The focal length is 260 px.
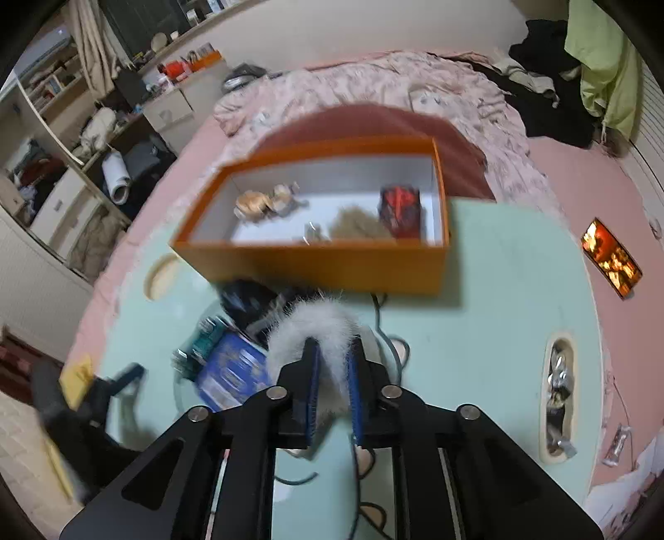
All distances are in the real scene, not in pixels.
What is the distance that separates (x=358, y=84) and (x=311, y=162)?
33.9 cm

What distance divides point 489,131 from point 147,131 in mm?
1615

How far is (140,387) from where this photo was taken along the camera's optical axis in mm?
230

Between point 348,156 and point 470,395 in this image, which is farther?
point 348,156

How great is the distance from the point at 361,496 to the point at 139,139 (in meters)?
1.797

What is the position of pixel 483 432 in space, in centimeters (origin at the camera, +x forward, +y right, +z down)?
(5.4, 4.3, 4.3)

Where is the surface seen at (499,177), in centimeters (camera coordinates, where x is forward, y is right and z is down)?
(32.3, 26.8, -16.1)

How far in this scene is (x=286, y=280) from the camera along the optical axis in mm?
200

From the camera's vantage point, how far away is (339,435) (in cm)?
15.7

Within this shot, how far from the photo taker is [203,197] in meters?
0.237

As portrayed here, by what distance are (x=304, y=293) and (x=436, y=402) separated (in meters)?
0.124

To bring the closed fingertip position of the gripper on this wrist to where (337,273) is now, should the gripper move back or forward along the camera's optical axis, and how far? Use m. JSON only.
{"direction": "forward", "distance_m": 0.047}

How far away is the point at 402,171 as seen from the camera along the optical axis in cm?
21.7

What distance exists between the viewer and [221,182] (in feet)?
0.834

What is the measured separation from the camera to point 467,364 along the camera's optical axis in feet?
0.506

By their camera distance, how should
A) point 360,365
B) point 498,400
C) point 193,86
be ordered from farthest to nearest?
point 193,86 → point 498,400 → point 360,365

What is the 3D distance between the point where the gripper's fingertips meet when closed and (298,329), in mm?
21

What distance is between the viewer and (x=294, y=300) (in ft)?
0.601

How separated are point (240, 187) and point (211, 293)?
0.123 m

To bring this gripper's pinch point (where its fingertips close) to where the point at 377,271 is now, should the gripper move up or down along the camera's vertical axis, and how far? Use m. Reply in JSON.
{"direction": "up", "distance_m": 0.041}

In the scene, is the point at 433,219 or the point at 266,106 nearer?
the point at 433,219

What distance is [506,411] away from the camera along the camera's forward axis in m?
0.129

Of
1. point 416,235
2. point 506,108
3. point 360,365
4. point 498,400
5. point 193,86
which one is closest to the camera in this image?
point 360,365

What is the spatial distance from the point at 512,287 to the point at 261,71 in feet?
4.338

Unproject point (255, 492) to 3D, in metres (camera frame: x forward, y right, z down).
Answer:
(0.040, -0.016, 0.046)

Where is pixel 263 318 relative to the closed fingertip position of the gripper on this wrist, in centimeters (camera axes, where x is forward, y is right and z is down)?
(3.9, -4.5, -1.0)

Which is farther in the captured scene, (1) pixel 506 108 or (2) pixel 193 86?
(2) pixel 193 86
